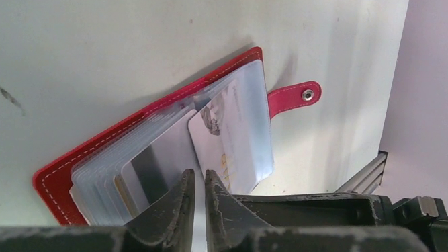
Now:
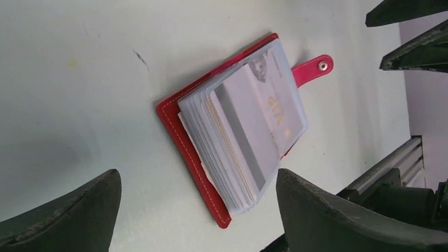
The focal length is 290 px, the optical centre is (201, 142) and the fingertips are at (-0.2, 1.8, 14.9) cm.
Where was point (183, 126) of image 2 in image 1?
[77, 207]
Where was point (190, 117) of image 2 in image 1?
[87, 200]
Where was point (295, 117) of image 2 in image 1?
[250, 172]
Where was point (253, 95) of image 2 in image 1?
[196, 158]
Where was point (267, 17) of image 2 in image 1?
[252, 20]
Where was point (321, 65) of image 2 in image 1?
[306, 94]
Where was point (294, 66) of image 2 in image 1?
[272, 89]
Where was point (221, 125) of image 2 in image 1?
[135, 210]
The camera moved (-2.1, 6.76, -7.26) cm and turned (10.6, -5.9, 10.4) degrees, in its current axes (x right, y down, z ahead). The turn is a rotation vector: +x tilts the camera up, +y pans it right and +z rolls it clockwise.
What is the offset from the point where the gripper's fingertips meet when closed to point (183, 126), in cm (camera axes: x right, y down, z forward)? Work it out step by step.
Match in image 1: (77, 207)
Lens distortion: small
Without the rotation = (77, 207) rotated by (-10.6, 5.9, -10.4) degrees = (123, 283)
Disparity in y = 283 − 126 = 157 px
Pixels from centre = 283 − 142 = 141 px
Depth = (focal length × move down − pixels from centre × move ahead) / disparity = (290 × 6.76 − 141 × (-7.26)) / 157 = (1960.4 − (-1023.66)) / 157 = 2984.06 / 157 = 19.0 cm
Right of the camera = (x − centre x) × depth / focal length = (183 − 201) × 19.0 / 290 = -1.2 cm
Down from the camera = (y − centre y) × depth / focal length = (126 − 142) × 19.0 / 290 = -1.0 cm
Offset = (right, down, depth) − fingertips = (-1.2, -1.0, 19.0) − (-0.2, 1.8, 14.9) = (-1.0, -2.8, 4.1) cm
Is that point where the fingertips would close? no
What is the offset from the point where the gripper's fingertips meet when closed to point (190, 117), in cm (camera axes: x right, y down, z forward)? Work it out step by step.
Match in image 1: (87, 200)
Lens distortion: small
Without the rotation = (87, 200) rotated by (-10.6, 5.9, -10.4) degrees = (132, 273)
Disparity in y = 273 − 117 = 156 px
Pixels from centre = 273 − 142 = 131 px
Depth = (focal length × move down − pixels from centre × move ahead) / disparity = (290 × 6.76 − 131 × (-7.26)) / 156 = (1960.4 − (-951.06)) / 156 = 2911.46 / 156 = 18.7 cm
Right of the camera = (x − centre x) × depth / focal length = (190 − 201) × 18.7 / 290 = -0.7 cm
Down from the camera = (y − centre y) × depth / focal length = (117 − 142) × 18.7 / 290 = -1.6 cm
Offset = (right, down, depth) − fingertips = (-0.7, -1.6, 18.7) − (-0.2, 1.8, 14.9) = (-0.5, -3.4, 3.8) cm
Is that point where the fingertips would close? no
